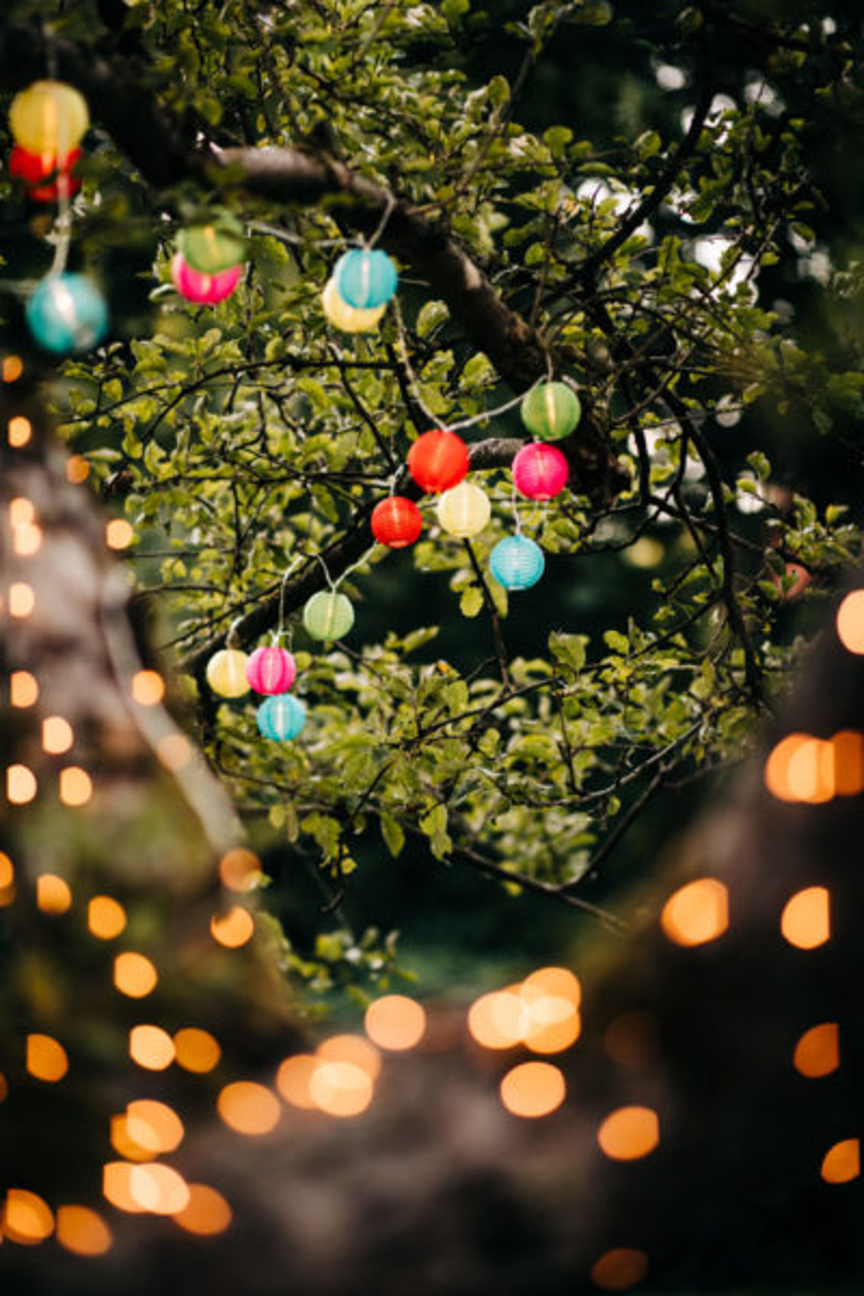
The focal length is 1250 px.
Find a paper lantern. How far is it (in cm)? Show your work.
Pixel: (68, 314)
Edge pixels: (29, 299), (106, 331)
Span in the image = sqrt((106 - 29)^2 + (331 - 299)^2) = 83 px
Physical span ≈ 8.1 cm
Depth = focal length * physical span / span in the image = 1250 * 8.1 / 83 = 122.0 cm
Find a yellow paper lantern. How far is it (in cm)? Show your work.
Pixel: (48, 117)
Edge pixels: (9, 122), (89, 115)
Span in the image = sqrt((89 - 9)^2 + (122 - 115)^2) = 80 px
Physical span ≈ 6.9 cm
Depth = focal length * physical span / span in the image = 1250 * 6.9 / 80 = 107.8 cm
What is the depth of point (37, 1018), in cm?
96.1
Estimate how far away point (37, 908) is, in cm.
97.0
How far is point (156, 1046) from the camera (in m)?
0.944
